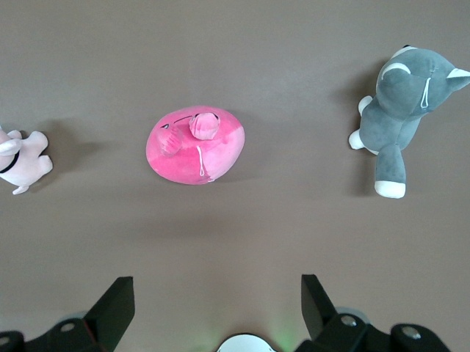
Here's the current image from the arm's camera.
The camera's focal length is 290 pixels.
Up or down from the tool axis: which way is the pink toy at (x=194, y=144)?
Up
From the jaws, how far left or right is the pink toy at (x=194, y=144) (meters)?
Left 0.056 m
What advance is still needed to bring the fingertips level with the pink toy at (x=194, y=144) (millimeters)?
322 mm
